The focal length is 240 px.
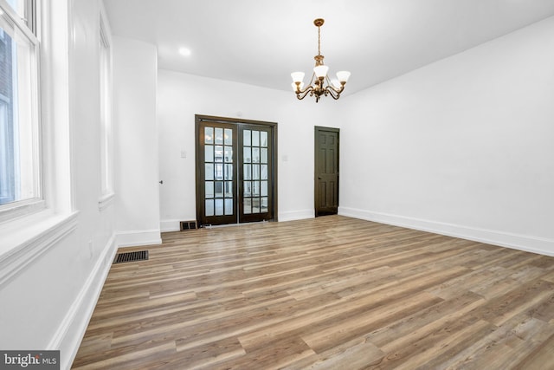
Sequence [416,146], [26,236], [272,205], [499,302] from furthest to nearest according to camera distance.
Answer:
[272,205] > [416,146] > [499,302] > [26,236]

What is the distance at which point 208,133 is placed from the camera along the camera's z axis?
16.3ft

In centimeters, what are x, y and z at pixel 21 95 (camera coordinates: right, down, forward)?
(-134, -47, 127)

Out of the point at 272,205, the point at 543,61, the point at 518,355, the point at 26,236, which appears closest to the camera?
the point at 26,236

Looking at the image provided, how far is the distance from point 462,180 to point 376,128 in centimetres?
211

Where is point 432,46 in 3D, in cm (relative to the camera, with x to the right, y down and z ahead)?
(246, -219, 385)

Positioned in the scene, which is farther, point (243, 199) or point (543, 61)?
point (243, 199)

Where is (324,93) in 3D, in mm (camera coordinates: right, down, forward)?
(680, -1323, 3506)

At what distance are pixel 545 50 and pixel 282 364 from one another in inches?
192

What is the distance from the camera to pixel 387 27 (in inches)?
130

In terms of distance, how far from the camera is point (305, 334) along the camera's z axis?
5.36 feet

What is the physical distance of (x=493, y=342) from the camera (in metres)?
1.58

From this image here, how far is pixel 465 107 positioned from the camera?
4035 millimetres

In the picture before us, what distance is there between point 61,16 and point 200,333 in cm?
221

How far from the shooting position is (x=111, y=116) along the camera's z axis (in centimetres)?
344

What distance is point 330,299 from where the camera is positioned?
2100 mm

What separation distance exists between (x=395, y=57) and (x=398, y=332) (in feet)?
14.0

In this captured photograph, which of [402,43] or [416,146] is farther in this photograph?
[416,146]

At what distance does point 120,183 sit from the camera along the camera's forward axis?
3.57 meters

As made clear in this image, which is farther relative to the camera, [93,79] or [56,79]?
[93,79]

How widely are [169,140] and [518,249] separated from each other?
19.2 feet

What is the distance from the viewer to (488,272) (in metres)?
2.69

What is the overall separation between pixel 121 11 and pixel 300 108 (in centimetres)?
386
